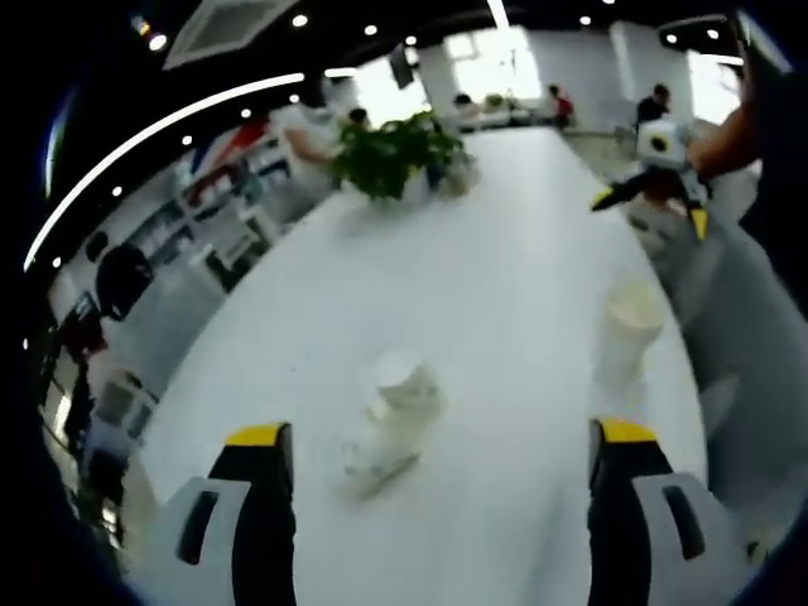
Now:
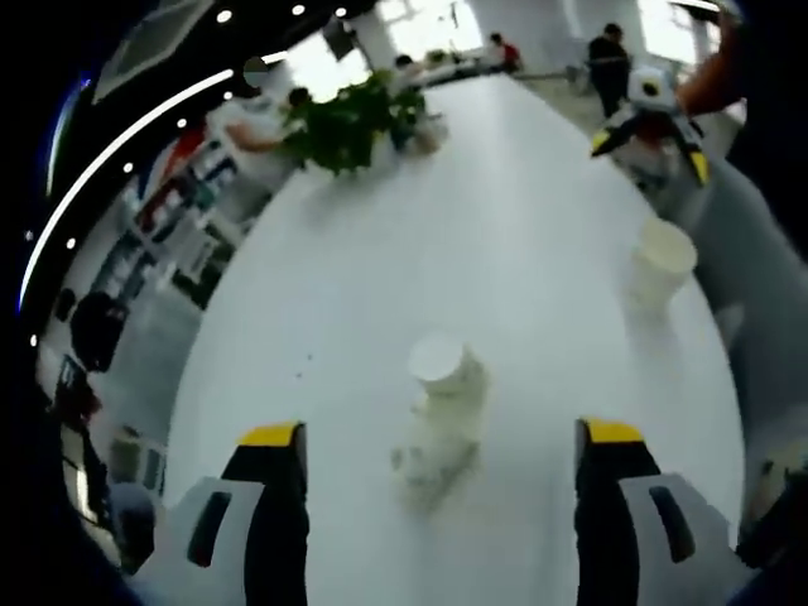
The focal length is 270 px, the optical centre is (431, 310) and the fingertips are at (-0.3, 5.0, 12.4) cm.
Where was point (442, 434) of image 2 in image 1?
[382, 434]
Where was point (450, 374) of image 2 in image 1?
[398, 385]
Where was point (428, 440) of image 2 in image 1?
[367, 438]
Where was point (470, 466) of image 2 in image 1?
[409, 471]
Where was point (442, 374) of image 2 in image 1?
[393, 383]
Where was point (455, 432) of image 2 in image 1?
[397, 438]
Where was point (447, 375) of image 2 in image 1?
[396, 385]
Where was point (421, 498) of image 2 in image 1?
[351, 486]
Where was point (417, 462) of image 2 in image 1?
[351, 454]
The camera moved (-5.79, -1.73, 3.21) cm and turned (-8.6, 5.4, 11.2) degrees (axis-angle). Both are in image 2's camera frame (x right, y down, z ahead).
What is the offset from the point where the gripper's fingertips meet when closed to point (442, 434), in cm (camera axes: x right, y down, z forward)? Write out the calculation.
Same point in image 1: (382, 434)
Lens distortion: small
With the camera's turn undone = (382, 434) rotated by (8.6, -5.4, -11.2) degrees = (379, 399)
Shift in x = 379 - 442 = -63 px
Pixels from centre = 379 - 431 = -52 px
Depth = (focal length * move right - pixels from centre * move ahead) / shift = (270 * (-5.79) - (-52) * 3.21) / (-63) = (-1563.3 - (-166.92)) / (-63) = -1396.38 / (-63) = 22.2 cm
Right of the camera ≈ 1.0 cm
Down from the camera ≈ 11.0 cm
Offset = (right, down, depth) - fingertips = (1.0, 11.0, 22.2) - (-0.3, 5.0, 12.4) = (1.3, 6.0, 9.8) cm
Would the fingertips close on that exact spot? no
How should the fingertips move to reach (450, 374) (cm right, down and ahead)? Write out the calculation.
Same point in image 1: (398, 385)
Lens distortion: small
With the camera's turn undone = (398, 385) rotated by (8.6, -5.4, -11.2) degrees = (385, 351)
Shift in x = 385 - 450 = -65 px
Pixels from centre = 385 - 431 = -46 px
Depth = (focal length * move right - pixels from centre * move ahead) / shift = (270 * (-5.79) - (-46) * 3.21) / (-65) = (-1563.3 - (-147.66)) / (-65) = -1415.64 / (-65) = 21.8 cm
Right of the camera = (x - centre x) * depth / focal length = (450 - 431) * 21.8 / 270 = 1.5 cm
Down from the camera = (y - centre y) * depth / focal length = (374 - 310) * 21.8 / 270 = 5.2 cm
Offset = (right, down, depth) - fingertips = (1.5, 5.2, 21.8) - (-0.3, 5.0, 12.4) = (1.8, 0.2, 9.4) cm
Would the fingertips close on that exact spot? no
